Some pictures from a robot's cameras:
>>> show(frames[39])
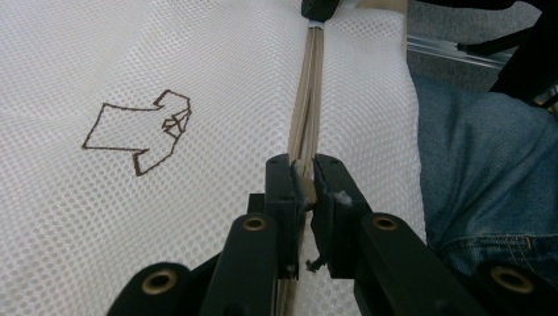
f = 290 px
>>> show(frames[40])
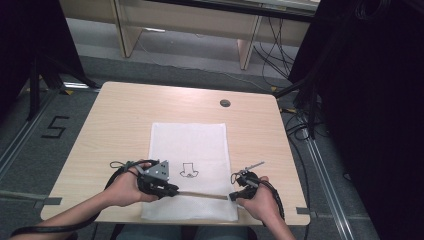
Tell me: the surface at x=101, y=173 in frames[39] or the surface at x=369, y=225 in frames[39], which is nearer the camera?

The surface at x=369, y=225 in frames[39]

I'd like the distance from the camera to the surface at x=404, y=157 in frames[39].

17.6 cm

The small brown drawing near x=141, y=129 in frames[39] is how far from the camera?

18.3 cm

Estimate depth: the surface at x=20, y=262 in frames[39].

14.4 cm

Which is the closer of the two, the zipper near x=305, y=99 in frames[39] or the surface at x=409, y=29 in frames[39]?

The zipper near x=305, y=99 in frames[39]

